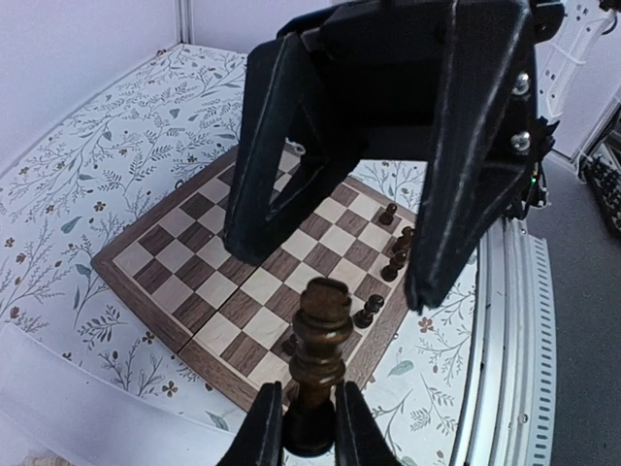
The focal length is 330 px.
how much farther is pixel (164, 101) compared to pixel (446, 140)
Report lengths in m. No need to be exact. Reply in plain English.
Along the optical axis, pixel (164, 101) is offset behind pixel (446, 140) by 0.46 m.

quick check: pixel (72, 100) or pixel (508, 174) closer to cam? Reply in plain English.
Of pixel (508, 174) and pixel (72, 100), the one nearer the lens is pixel (508, 174).

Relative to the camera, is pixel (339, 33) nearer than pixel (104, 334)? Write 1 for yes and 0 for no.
1

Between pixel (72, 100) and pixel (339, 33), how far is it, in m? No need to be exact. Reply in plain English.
In the real scene, pixel (339, 33) and pixel (72, 100) are separated by 0.64 m, point to point.

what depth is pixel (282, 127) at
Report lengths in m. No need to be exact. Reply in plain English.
The estimated depth of pixel (282, 127) from the camera is 0.10 m.

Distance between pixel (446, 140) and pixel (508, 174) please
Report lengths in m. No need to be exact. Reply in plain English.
In the real scene, pixel (446, 140) and pixel (508, 174) are separated by 0.04 m, point to point.

